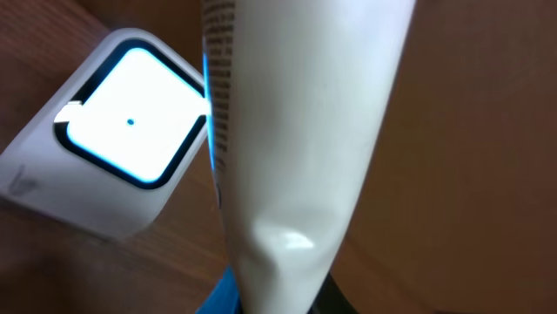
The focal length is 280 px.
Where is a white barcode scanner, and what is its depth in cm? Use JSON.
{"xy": [96, 160], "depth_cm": 17.1}
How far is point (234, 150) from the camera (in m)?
0.06
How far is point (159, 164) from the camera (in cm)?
19.3
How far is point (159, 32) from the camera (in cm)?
26.4
